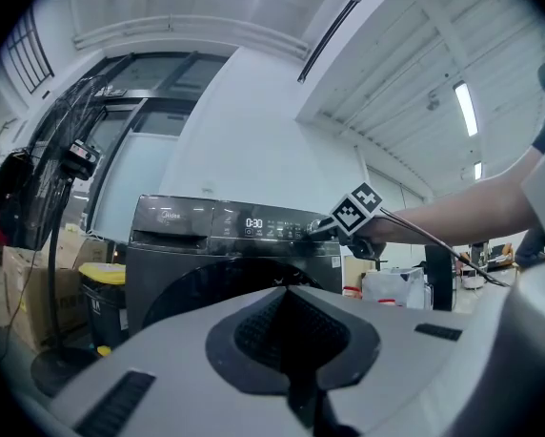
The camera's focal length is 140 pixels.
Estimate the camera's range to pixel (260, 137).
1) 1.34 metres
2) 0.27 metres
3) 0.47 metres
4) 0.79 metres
1
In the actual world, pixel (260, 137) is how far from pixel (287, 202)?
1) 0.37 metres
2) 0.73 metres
2
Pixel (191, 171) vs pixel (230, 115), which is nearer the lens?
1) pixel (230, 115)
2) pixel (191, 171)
2
